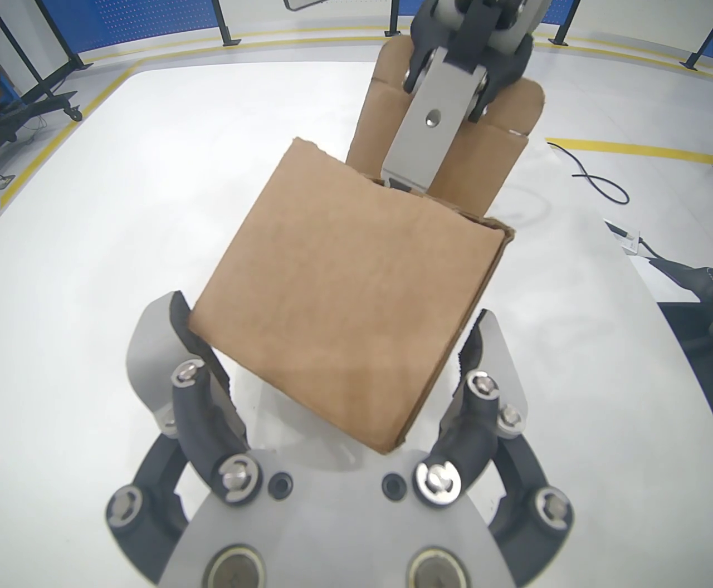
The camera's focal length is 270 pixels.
Distance of the spot at pixel (x=523, y=62) from the lens?
A) 99 mm B) 54 mm C) 181 mm D) 333 mm
=> A
Need depth of the carton seen at (x=357, y=277) from the camera.
A) 95 mm B) 152 mm
=> A
In this picture, how far from the camera is the spot at pixel (x=496, y=121)?
A) 200 mm B) 343 mm C) 117 mm D) 588 mm
=> C
Checking: how far is the spot at pixel (x=523, y=333) from my camera right now?
A) 89 mm B) 178 mm C) 354 mm D) 45 mm
=> B
The spot at pixel (x=498, y=371) or the spot at pixel (x=347, y=40): which one is nearer the camera?
A) the spot at pixel (x=347, y=40) B) the spot at pixel (x=498, y=371)
=> B
What's the distance from my viewpoint to the spot at pixel (x=161, y=410)?
A) 45 mm B) 27 mm C) 76 mm D) 16 mm
=> C
In three-dimensional space, how far apart are the carton seen at (x=357, y=277) and the spot at pixel (x=523, y=62)?
A) 163 mm B) 111 mm
=> B
Give the depth of the spot at pixel (x=465, y=252) relative to the camera.
A) 136 mm B) 42 mm C) 92 mm D) 62 mm
=> C
